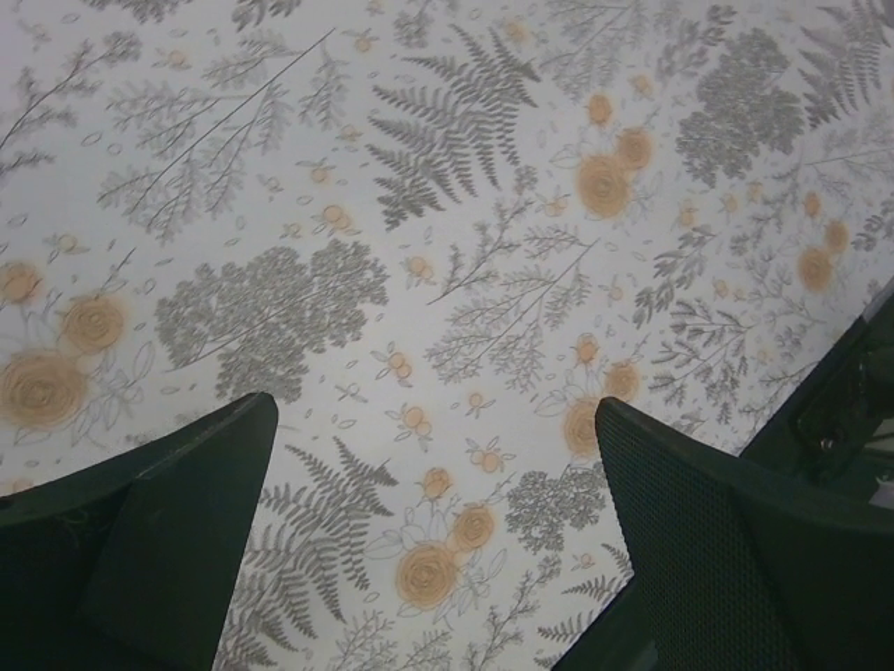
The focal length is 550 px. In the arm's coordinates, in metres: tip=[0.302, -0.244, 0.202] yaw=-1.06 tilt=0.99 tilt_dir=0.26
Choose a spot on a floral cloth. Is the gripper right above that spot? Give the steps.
Floral cloth: pixel (444, 224)
Where the gripper would land: (322, 391)
Gap right in the image ≈ 0.074 m
Gap up in the image ≈ 0.105 m
Image right, in the arm's axes = (cos(yaw), sin(yaw)) = (cos(-1.06), sin(-1.06)) = (0.489, -0.872)
Image up, in the arm's axes = (-sin(yaw), cos(yaw)) = (0.872, 0.489)
Move = gap right × image right + gap up × image up = 0.074 × (0.489, -0.872) + 0.105 × (0.872, 0.489) = (0.128, -0.013) m
Target = tip + move = (0.302, -0.244) + (0.128, -0.013) = (0.430, -0.257) m
Length of the move = √(0.128² + (-0.013)²) = 0.129 m
Lined up (within 0.02 m)? 0.129 ≥ 0.02, so no
